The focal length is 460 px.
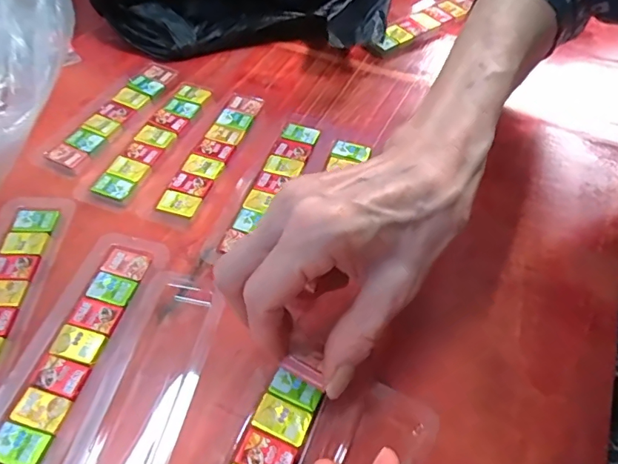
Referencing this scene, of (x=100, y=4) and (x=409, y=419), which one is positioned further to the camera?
(x=100, y=4)

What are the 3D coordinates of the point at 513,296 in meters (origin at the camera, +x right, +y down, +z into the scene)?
(0.117, 0.037, 0.264)

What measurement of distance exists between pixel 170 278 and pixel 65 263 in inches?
2.60

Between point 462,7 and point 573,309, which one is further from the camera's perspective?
point 462,7

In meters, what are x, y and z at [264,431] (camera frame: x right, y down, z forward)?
(-0.021, 0.093, 0.216)

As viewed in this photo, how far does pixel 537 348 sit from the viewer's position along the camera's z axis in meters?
0.246

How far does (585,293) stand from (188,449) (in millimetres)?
230

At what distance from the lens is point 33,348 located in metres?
0.241

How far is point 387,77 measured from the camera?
386 mm

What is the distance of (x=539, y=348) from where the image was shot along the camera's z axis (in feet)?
0.807

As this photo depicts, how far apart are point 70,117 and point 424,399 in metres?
0.317

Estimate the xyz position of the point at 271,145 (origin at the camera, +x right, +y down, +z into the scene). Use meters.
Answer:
(-0.027, -0.062, 0.330)

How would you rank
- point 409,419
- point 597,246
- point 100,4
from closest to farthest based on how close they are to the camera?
point 409,419 → point 597,246 → point 100,4

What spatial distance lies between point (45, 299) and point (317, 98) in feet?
0.785

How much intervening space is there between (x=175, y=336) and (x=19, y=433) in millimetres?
81

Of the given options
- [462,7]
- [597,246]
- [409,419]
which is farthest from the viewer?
[462,7]

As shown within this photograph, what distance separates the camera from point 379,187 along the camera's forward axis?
0.195 m

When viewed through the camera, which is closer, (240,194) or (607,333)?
(607,333)

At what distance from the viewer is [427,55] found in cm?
40.2

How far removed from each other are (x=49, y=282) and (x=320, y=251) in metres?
0.181

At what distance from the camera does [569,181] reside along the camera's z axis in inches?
12.35

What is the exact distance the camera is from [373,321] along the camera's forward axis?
0.643ft

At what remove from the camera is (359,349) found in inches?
7.72
